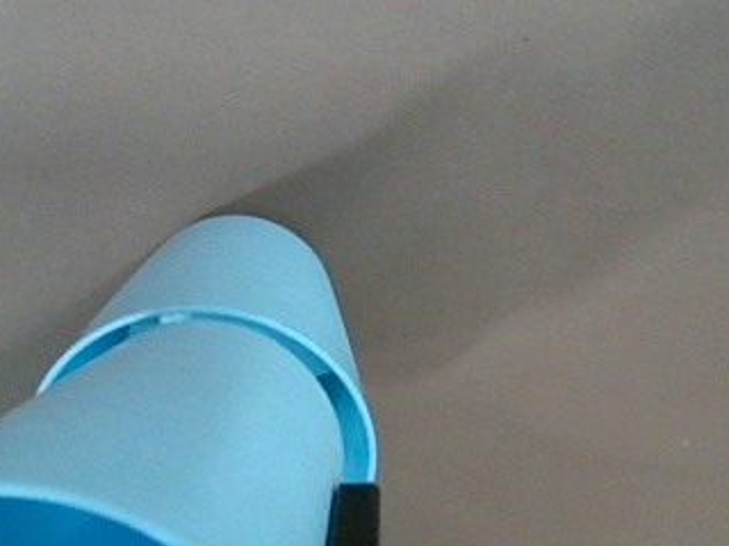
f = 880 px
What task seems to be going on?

Stacking or unstacking cups

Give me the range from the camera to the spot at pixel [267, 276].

about 0.205 meters

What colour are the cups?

Light blue

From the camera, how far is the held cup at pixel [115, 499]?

about 0.112 meters

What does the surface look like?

It is plain and mostly smooth, with a couple of tiny specks.

